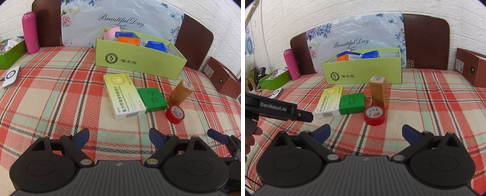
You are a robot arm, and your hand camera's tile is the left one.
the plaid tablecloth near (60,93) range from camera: 234mm
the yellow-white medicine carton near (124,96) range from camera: 235mm
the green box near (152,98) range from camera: 246mm
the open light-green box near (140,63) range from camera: 308mm
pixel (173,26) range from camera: 332mm
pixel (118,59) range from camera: 302mm
